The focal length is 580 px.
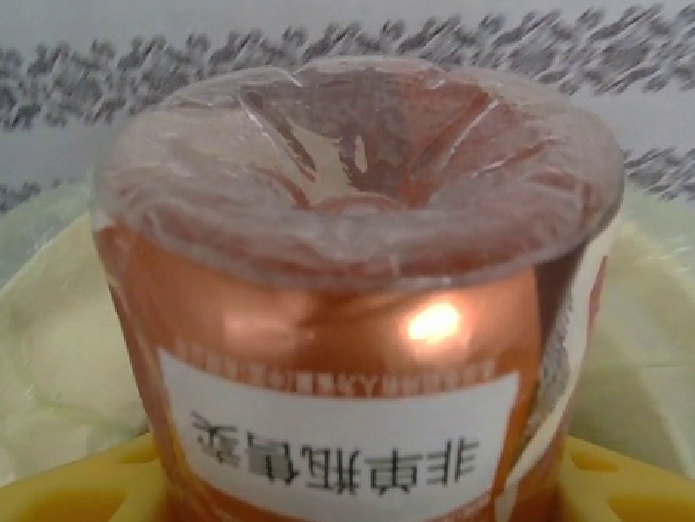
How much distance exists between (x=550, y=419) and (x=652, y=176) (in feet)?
1.564

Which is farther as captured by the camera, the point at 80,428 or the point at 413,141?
the point at 80,428

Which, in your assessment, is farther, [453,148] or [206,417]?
[453,148]

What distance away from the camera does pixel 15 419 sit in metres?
0.210

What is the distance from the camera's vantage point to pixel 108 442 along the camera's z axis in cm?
25.9

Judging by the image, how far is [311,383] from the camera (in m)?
0.051

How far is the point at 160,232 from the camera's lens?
0.057 m

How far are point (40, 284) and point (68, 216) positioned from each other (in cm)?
2.6

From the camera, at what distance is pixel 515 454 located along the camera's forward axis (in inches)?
2.39

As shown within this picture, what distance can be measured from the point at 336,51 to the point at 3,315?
9.63 inches

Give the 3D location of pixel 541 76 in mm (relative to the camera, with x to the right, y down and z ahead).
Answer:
(129, -123, 379)

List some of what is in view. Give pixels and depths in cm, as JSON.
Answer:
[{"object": "brown bottle", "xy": [346, 334], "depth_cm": 5.0}]

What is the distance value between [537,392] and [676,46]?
38.3cm

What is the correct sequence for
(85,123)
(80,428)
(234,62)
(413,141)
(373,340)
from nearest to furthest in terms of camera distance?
1. (373,340)
2. (413,141)
3. (80,428)
4. (234,62)
5. (85,123)

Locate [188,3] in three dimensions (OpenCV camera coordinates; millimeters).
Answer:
(-91, -147, 330)

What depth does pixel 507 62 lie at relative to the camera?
37.0 cm

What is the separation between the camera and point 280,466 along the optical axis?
0.056 m

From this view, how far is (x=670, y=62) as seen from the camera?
14.52 inches
